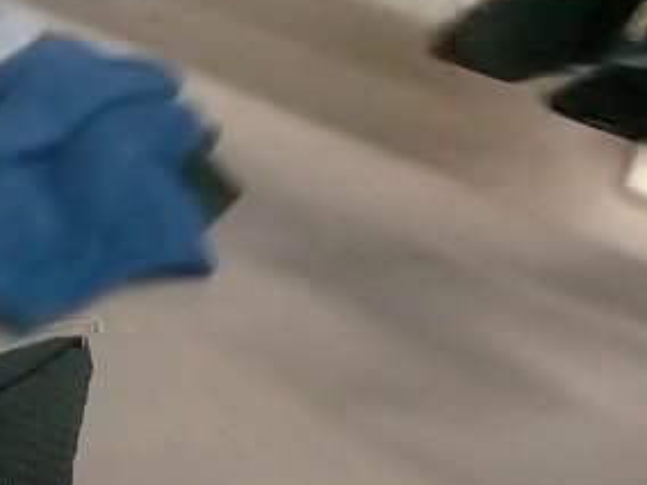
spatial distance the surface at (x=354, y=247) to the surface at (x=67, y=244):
10.4 cm.
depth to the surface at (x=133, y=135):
32.1 cm.
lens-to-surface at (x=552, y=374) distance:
28.4 cm.
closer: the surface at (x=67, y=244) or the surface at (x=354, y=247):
The surface at (x=67, y=244).
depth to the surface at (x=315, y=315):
28.5 cm.
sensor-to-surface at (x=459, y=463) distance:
23.7 cm.
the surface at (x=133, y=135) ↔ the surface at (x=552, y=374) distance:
16.6 cm.
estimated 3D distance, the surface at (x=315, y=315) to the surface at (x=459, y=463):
7.1 cm.
